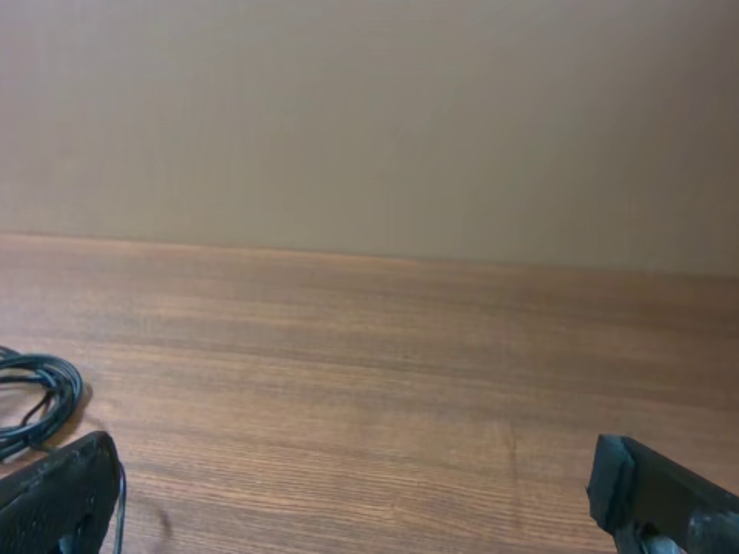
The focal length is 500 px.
**Question:** What's the as-the-crow-flies distance from the surface at 125,113 to the surface at 336,402? Give it in meters. Use a full sentence.
**Answer:** The direct distance between the surface at 125,113 and the surface at 336,402 works out to 0.445 metres.

**Question:** distance camera the surface at 504,296
Give it in meters. Use a full sentence.
**Answer:** The distance from the camera to the surface at 504,296 is 0.539 metres.

**Question:** Say whether the surface at 367,117 is located less than 0.3 metres from the camera that shot this. Answer yes or no.
**Answer:** No

**Question:** How far does the surface at 120,182 lie from the point of view of this shot? Give it in meters. Use a full sentence.
**Answer:** Measured from the camera, the surface at 120,182 is 0.629 metres away.

